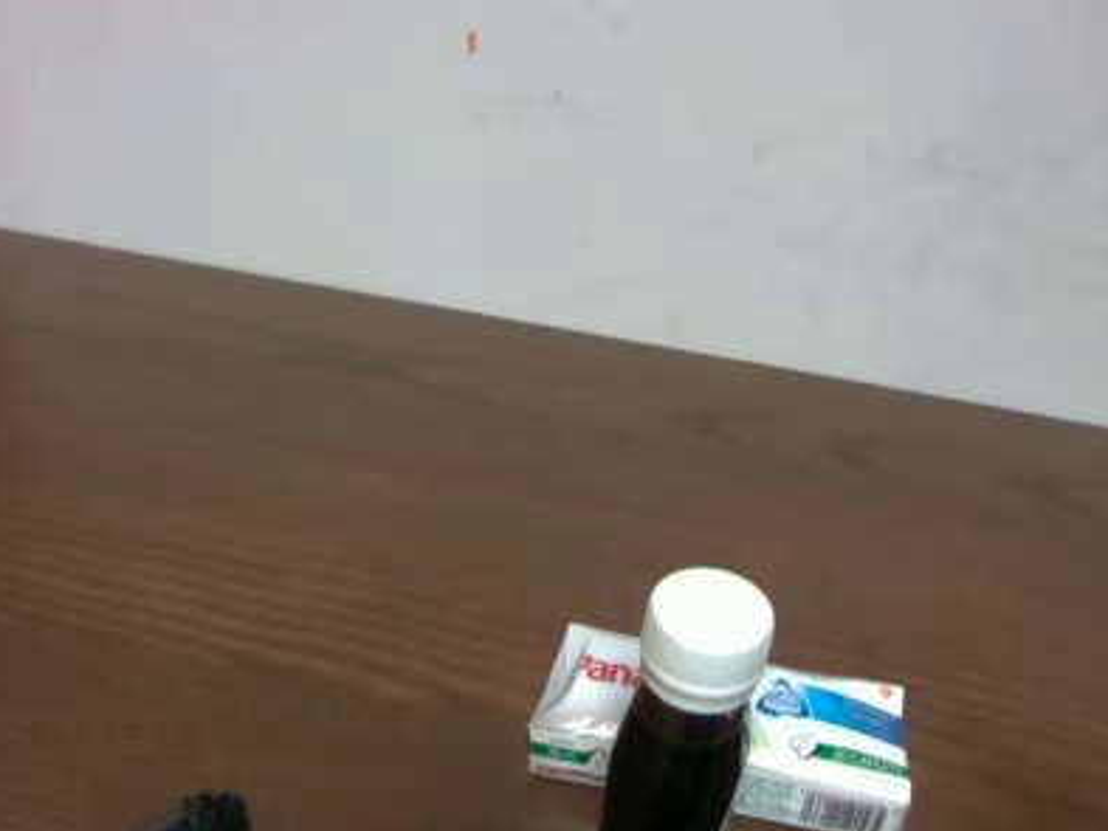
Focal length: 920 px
The true width of the white cap seen at 709,621 is 2.8 centimetres.
